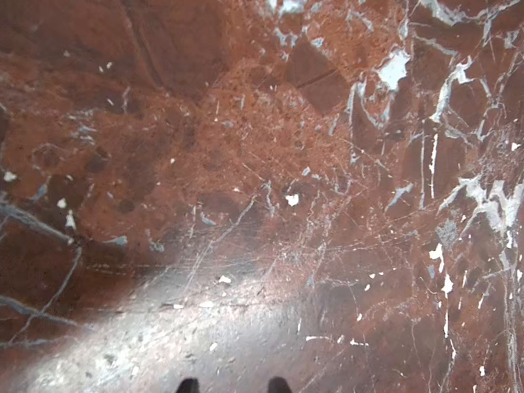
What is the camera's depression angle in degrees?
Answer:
58°.
